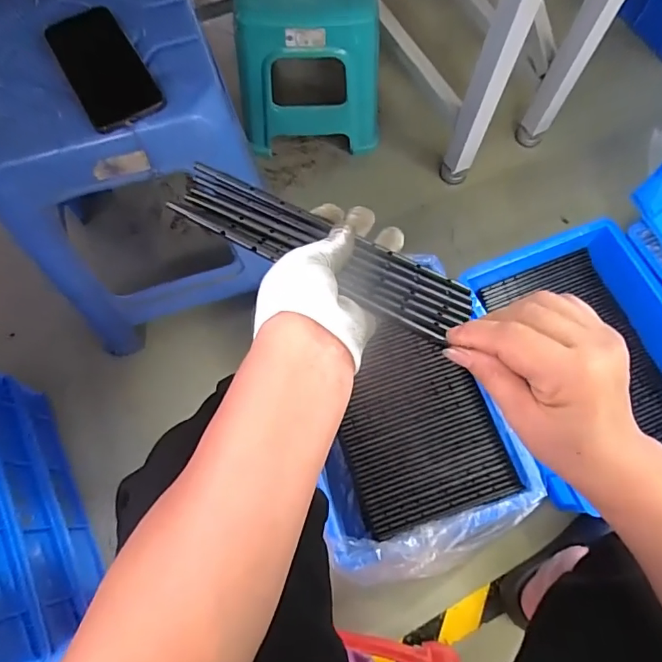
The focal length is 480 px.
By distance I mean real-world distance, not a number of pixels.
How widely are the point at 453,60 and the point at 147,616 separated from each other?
119.5 centimetres

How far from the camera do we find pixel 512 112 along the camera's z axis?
1.05 meters

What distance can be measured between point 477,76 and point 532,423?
0.69 m

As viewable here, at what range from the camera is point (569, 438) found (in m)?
0.26

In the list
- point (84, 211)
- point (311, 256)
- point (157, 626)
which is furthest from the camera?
point (84, 211)

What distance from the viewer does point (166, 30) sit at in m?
0.53

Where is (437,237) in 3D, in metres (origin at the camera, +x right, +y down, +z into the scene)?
(0.210, -0.182, 0.933)

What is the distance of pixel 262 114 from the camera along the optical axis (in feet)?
2.97

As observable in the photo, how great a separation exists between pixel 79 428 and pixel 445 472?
0.59 meters

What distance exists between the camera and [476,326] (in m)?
0.28

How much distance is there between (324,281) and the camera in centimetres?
29.7

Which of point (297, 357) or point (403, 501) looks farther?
point (403, 501)

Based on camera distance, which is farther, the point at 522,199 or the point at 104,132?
the point at 522,199

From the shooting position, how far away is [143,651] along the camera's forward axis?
0.754ft

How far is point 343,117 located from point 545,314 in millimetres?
754

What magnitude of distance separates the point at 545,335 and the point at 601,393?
4.0 centimetres

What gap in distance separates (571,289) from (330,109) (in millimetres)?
574

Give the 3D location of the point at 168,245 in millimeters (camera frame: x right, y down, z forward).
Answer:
(-314, -165, 920)

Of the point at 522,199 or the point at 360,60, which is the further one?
the point at 522,199

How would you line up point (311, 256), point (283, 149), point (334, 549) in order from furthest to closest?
point (283, 149), point (334, 549), point (311, 256)

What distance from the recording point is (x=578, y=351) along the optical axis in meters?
0.25

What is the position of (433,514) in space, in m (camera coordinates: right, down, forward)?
(0.146, 0.261, 0.679)

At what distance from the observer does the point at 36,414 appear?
743mm
